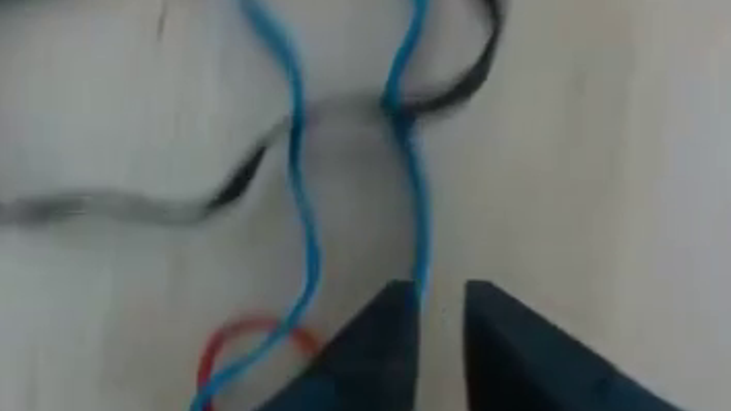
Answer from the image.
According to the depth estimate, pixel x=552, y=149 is 160 millimetres from the camera.
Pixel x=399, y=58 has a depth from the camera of 158 millimetres.
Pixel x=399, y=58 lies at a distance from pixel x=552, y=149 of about 42 millimetres.
